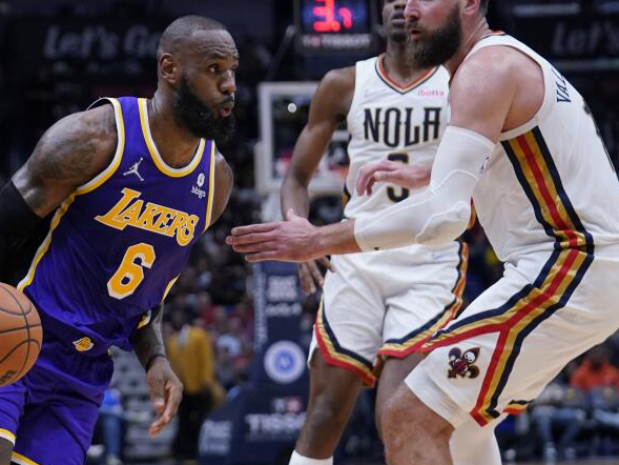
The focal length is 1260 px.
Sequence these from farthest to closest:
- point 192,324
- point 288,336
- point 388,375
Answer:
point 192,324 → point 288,336 → point 388,375

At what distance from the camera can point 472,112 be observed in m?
4.08

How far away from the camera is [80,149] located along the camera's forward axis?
4.34 m

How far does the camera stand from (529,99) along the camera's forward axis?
4182 mm

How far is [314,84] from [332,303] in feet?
23.5

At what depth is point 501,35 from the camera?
4.37 metres

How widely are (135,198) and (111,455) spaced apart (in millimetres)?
9895

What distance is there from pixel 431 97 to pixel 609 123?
18.7 m

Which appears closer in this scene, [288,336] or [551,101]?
[551,101]

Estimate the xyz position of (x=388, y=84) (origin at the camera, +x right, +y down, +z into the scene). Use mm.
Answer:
(366, -687, 5856)

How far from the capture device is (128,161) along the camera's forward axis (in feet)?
14.6

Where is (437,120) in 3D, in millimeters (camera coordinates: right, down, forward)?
(582, -509, 5728)

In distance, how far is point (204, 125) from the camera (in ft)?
14.8

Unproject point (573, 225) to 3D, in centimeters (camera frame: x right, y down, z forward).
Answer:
(89, -2, 428)

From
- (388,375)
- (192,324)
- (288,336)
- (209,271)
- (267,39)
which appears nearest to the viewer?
(388,375)

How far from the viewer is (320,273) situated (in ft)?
18.0

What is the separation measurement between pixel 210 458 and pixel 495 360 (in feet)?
32.3

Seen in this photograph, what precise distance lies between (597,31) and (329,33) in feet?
41.2

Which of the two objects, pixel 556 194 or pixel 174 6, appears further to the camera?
pixel 174 6

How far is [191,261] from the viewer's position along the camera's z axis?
66.2ft

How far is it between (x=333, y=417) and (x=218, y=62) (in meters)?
1.71

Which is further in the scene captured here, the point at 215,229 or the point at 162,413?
the point at 215,229

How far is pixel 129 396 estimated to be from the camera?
1591 cm
